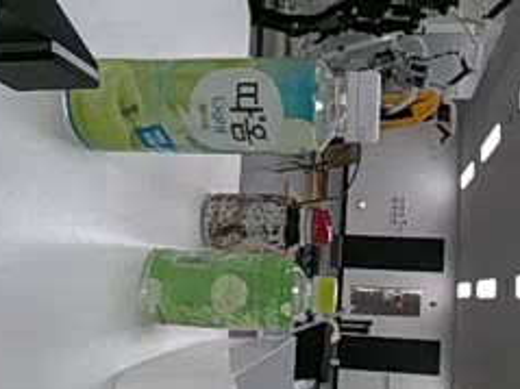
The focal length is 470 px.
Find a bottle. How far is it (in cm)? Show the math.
Pixel: (242, 105)
Endpoints: (223, 59), (223, 153)
Apparent size = 153 - 59 = 94 px
True size ≈ 5.2 cm
Distance from the camera = focal length * true size / apparent size = 470 * 5.2 / 94 = 26.0 cm
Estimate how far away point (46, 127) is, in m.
0.256
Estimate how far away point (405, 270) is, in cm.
842.9
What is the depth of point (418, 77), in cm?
386.5
